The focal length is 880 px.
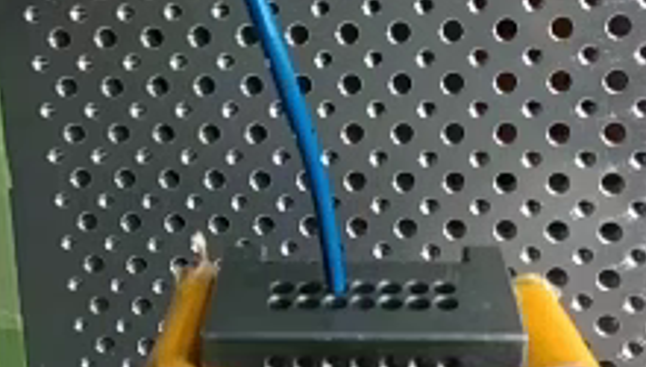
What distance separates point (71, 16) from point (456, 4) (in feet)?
0.510

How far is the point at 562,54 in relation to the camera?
32.6 centimetres

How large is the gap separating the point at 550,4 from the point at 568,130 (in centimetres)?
5.0

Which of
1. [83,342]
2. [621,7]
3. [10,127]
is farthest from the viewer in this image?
[83,342]

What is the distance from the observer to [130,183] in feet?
1.259

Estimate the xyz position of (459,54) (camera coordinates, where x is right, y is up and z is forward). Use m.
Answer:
(0.052, 0.049, 0.334)

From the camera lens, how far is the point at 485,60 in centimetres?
33.4

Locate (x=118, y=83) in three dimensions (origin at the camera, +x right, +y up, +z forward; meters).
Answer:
(-0.085, 0.042, 0.372)

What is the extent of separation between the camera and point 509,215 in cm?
35.1

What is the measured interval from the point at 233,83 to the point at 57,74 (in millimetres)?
76

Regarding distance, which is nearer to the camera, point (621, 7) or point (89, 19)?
point (621, 7)

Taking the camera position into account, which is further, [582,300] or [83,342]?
[83,342]

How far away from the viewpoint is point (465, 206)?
353 millimetres

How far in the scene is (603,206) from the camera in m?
0.341

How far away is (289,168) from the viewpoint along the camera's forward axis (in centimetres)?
36.3

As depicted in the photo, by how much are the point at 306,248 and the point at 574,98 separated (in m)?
0.126

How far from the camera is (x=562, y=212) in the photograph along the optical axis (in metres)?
0.346
